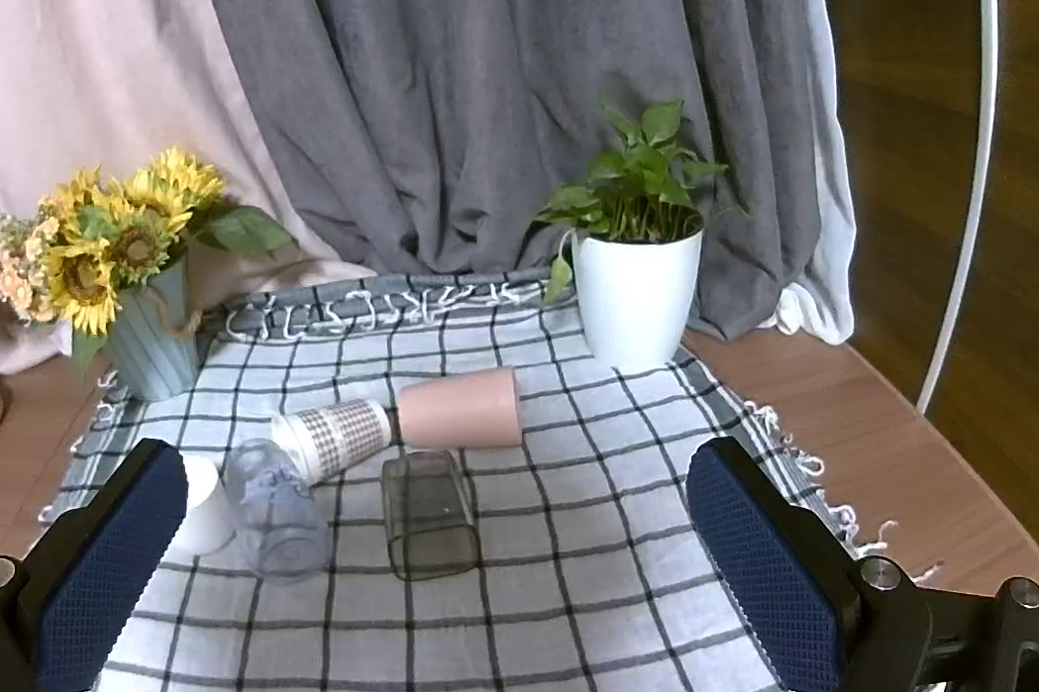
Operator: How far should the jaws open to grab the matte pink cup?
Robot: 67 millimeters
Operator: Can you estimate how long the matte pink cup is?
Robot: 109 millimeters
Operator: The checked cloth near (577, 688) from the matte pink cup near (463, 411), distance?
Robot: 264 millimeters
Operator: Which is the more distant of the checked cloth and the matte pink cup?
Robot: The matte pink cup
